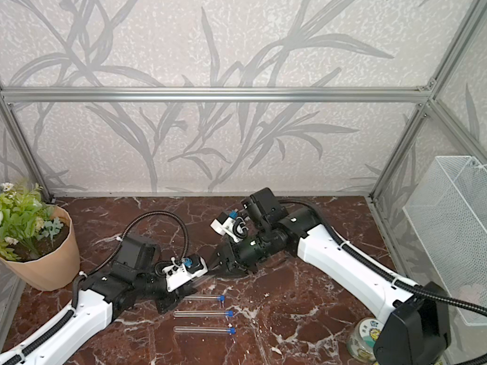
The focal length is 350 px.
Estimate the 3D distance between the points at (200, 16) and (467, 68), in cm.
68.0
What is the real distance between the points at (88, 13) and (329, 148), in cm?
79.8
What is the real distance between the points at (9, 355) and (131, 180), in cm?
85.2
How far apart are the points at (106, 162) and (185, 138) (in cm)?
28.5
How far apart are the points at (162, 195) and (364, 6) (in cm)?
78.9
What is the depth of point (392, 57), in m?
0.905
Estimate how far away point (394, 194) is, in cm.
117.8
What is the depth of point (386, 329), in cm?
47.7
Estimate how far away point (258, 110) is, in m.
1.022
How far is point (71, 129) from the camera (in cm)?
106.7
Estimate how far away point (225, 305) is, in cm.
96.2
